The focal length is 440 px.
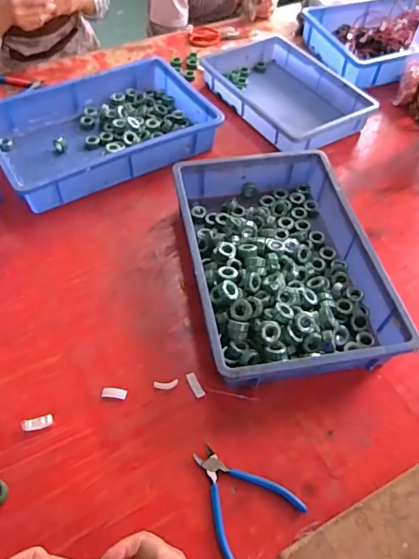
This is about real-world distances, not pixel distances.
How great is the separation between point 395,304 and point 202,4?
1166mm

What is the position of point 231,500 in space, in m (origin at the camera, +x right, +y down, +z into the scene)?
(0.028, 0.281, 0.545)

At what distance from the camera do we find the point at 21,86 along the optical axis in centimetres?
109.2

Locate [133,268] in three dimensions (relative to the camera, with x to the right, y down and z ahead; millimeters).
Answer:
(-132, -17, 765)

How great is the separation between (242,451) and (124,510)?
0.169m

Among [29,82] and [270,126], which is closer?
[270,126]

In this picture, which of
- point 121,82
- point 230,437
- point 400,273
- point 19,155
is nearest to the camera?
point 230,437

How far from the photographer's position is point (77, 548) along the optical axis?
50.7 cm

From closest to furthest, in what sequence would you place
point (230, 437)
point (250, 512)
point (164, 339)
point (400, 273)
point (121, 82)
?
point (250, 512)
point (230, 437)
point (164, 339)
point (400, 273)
point (121, 82)

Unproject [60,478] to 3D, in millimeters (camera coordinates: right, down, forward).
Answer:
(-191, 256, 550)

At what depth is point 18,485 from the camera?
1.771 feet

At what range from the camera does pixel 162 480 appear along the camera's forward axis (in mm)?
553

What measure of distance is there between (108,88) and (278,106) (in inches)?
15.87

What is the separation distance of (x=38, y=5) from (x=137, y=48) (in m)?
0.259

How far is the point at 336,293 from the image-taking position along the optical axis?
0.705 m

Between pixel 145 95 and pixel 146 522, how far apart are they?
2.930 feet

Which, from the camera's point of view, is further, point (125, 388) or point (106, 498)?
point (125, 388)

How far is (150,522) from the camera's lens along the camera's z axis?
1.727ft

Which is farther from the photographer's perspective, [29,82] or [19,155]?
[29,82]

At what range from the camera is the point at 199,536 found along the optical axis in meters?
0.517

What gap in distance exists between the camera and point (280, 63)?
1.165 meters

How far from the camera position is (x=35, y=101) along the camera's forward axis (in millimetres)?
966

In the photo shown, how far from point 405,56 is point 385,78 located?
0.064 meters
